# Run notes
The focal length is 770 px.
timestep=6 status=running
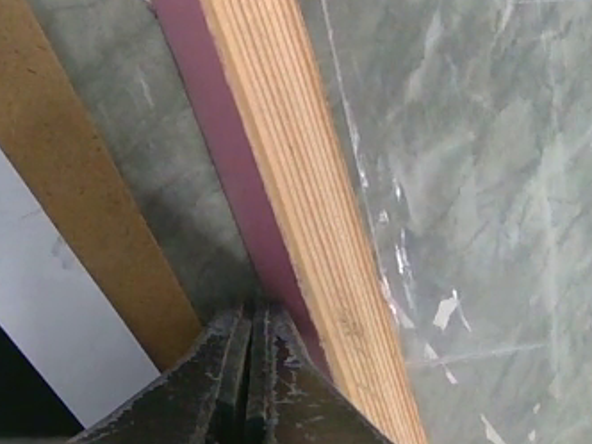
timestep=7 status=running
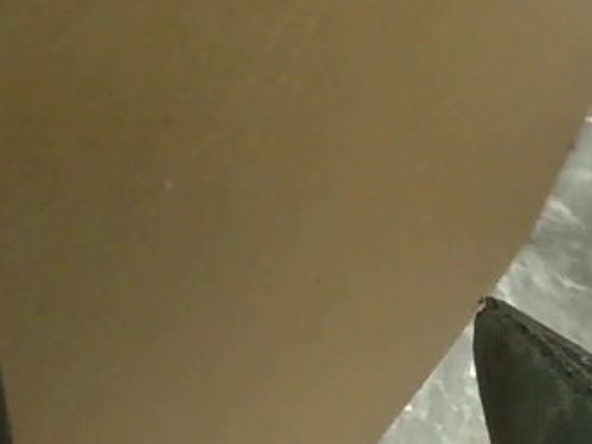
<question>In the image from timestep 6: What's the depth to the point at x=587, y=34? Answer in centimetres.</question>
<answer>18.2</answer>
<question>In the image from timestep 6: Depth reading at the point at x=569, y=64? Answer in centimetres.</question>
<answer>18.2</answer>
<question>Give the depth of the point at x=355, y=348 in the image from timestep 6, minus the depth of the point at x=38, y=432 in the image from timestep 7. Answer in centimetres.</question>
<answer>2.8</answer>
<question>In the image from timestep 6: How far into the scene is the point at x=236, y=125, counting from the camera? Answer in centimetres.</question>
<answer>12.6</answer>
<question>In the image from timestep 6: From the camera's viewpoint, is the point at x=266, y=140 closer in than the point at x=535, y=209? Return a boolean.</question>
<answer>true</answer>
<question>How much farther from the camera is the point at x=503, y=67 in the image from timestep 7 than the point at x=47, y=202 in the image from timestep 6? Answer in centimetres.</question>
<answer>12.3</answer>
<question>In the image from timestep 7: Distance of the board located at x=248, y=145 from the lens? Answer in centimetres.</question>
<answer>13.4</answer>
